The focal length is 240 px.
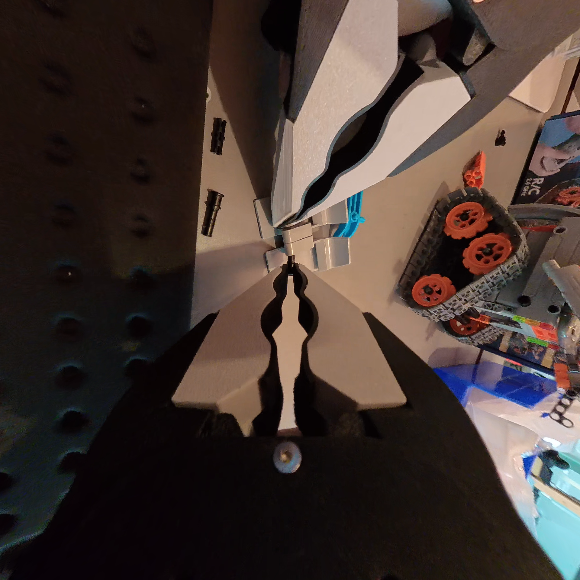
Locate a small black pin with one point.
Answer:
(291, 263)

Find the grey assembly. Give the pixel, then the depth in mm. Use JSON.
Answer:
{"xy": [326, 251], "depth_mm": 170}

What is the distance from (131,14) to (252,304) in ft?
0.363

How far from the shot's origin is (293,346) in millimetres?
193

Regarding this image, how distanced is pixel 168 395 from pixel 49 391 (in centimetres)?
7.6

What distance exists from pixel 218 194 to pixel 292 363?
0.445 feet

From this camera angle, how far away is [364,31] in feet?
0.242

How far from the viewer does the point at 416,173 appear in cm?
22.0

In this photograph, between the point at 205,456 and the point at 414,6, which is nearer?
the point at 205,456

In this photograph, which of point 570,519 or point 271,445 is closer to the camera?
point 271,445

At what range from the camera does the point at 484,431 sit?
0.920 feet

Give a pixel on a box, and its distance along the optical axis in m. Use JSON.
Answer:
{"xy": [552, 163], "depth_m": 0.314}

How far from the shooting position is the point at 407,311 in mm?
271

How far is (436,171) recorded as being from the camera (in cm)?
23.4

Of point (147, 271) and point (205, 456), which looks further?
point (147, 271)

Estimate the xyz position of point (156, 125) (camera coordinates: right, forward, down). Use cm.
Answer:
(-5.3, 9.7, -6.6)

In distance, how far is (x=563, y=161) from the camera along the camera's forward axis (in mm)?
307

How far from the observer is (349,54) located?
7.8 centimetres

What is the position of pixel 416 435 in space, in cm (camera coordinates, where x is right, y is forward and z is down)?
(3.0, 5.7, 3.4)

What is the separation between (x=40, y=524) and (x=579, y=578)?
25.205 feet
